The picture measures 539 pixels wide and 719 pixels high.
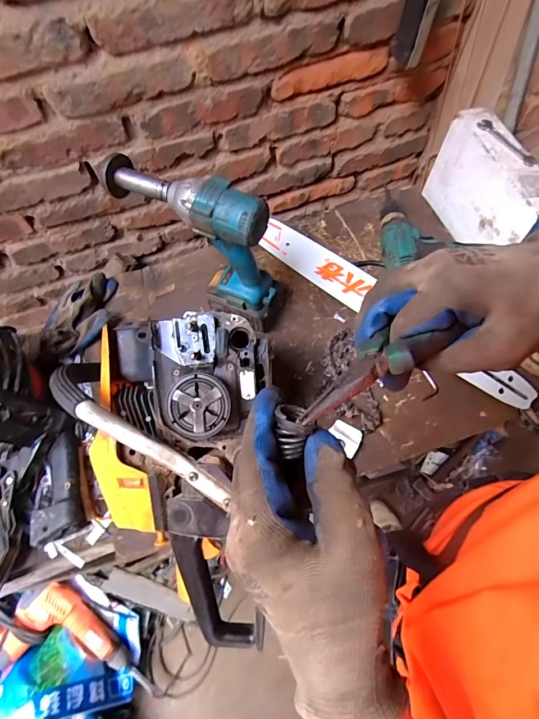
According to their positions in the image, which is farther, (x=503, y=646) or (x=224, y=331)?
(x=224, y=331)

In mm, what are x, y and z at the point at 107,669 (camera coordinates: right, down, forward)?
(-449, 860, 1065)

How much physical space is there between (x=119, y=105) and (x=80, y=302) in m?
0.333

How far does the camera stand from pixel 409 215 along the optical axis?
0.707m

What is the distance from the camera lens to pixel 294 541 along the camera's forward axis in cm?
19.2

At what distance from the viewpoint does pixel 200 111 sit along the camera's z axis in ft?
2.283

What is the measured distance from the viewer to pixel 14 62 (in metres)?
0.543

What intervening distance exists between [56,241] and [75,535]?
1.964 feet

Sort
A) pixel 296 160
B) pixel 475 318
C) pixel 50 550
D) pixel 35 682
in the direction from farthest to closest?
pixel 35 682
pixel 296 160
pixel 50 550
pixel 475 318

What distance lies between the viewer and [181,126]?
0.703 meters

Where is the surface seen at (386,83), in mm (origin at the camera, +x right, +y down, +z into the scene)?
(230, -545, 759)

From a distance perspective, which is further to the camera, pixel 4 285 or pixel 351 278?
pixel 4 285

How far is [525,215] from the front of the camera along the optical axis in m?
0.581

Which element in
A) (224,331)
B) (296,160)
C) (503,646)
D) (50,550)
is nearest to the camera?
(503,646)

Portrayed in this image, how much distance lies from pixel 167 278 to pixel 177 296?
5.0cm

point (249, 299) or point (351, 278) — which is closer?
point (249, 299)

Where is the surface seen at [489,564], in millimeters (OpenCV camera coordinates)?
(167, 155, 290)

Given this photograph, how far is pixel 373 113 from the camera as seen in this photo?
803 mm

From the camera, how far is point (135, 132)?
68.8 centimetres

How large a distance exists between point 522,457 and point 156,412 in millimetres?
1261

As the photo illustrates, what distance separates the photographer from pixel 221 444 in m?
0.433

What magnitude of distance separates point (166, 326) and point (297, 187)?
2.056ft

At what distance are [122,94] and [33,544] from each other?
2.242 ft
